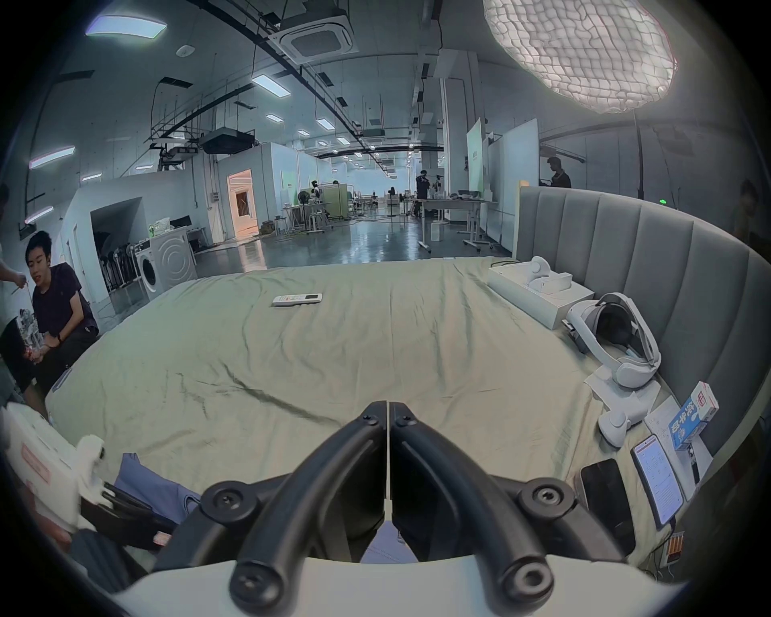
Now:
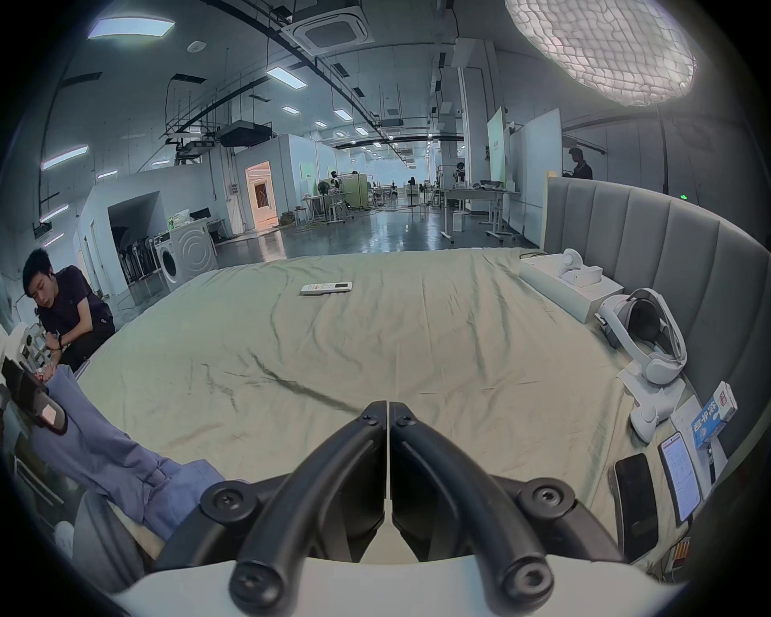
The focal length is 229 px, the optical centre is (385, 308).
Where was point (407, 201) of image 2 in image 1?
[387, 211]
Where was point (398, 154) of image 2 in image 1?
[380, 163]
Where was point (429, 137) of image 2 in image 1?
[410, 148]
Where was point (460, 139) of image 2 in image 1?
[440, 149]
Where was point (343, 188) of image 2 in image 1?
[323, 198]
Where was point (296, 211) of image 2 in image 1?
[276, 221]
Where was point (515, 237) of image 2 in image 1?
[492, 246]
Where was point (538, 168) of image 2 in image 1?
[514, 177]
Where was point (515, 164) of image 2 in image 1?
[492, 174]
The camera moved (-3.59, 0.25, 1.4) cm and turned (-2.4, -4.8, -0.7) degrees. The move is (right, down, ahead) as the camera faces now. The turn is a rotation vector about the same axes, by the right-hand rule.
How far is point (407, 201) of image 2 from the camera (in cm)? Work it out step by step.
Same point in image 1: (387, 211)
Lens distortion: too large to triangulate
Estimated depth ≈ 610.2 cm
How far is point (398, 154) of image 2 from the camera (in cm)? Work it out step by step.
Same point in image 1: (380, 163)
Lens distortion: too large to triangulate
Estimated depth ≈ 564.8 cm
